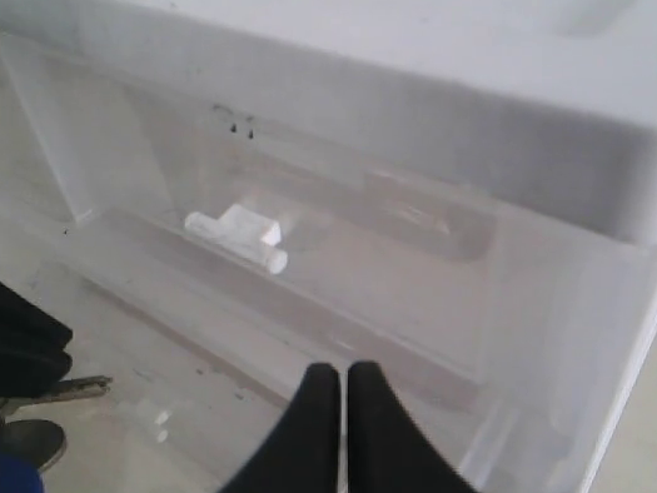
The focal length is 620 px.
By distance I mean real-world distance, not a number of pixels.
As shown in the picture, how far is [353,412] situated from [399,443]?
12 mm

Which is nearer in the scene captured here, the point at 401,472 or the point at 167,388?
the point at 401,472

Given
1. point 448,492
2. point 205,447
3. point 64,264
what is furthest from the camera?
point 64,264

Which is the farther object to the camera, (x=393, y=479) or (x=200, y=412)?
(x=200, y=412)

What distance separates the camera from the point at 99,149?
38.4cm

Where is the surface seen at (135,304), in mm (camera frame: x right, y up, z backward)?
(-120, -36, -392)

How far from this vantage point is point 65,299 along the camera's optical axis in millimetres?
400

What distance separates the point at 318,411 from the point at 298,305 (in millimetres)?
281

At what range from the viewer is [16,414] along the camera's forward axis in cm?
33.5

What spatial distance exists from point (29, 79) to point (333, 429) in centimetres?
33.6

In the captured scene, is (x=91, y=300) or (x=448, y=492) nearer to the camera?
(x=448, y=492)

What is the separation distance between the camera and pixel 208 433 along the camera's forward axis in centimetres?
32.0

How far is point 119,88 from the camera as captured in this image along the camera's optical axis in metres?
0.311

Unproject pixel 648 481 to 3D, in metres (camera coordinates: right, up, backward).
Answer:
(0.148, -0.109, -0.284)

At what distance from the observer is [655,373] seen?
0.329 metres

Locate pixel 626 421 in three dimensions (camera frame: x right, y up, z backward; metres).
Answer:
(0.150, -0.088, -0.309)

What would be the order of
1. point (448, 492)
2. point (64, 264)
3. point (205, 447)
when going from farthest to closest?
point (64, 264), point (205, 447), point (448, 492)

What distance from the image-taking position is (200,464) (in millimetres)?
307

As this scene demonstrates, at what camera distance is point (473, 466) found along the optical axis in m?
0.281

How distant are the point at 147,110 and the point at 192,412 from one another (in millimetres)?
157

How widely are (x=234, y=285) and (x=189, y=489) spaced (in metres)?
0.132

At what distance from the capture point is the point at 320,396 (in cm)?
10.0

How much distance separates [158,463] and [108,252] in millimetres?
167
